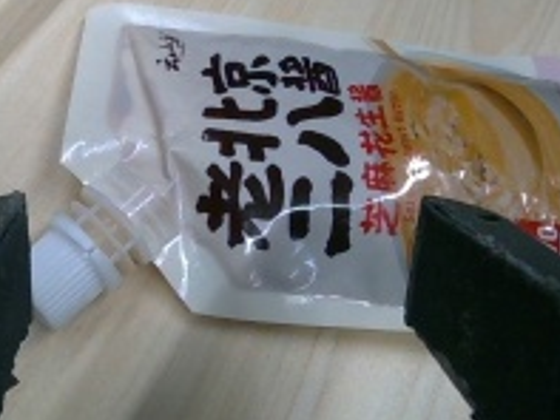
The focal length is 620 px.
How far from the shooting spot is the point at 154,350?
139 mm

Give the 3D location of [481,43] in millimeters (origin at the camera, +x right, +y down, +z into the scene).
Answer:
(63, -53, 210)

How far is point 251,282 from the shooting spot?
14.6 centimetres

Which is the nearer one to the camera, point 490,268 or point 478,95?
point 490,268

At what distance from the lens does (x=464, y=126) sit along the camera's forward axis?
166mm

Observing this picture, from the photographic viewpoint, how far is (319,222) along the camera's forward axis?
0.15 m

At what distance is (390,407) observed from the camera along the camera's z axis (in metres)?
0.15

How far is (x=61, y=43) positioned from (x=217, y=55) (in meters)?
0.04

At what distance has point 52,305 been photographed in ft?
0.40

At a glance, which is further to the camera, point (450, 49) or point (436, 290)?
point (450, 49)

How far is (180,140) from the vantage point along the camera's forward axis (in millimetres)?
143

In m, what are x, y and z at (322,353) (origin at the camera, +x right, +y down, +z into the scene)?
(0.009, 0.034, 0.150)

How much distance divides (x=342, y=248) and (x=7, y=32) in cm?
10.8

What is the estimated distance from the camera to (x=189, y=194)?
0.463ft

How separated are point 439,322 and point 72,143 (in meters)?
0.09

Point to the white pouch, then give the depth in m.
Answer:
[390,191], 0.152 m

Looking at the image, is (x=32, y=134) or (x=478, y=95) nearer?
(x=32, y=134)
